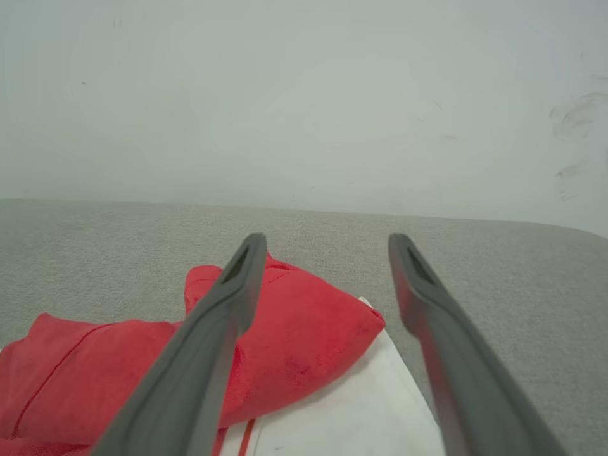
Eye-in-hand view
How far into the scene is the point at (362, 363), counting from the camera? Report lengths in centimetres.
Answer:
approximately 21.6 cm
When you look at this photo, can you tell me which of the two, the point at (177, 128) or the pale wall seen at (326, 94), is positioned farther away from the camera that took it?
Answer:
the point at (177, 128)
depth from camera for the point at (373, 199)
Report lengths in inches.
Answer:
approximately 22.5 in
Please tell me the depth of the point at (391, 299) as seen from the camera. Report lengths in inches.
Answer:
approximately 10.5 in
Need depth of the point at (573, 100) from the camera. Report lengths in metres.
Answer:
approximately 0.429 m
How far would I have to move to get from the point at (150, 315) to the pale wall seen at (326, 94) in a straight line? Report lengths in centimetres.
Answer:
approximately 40.9 cm
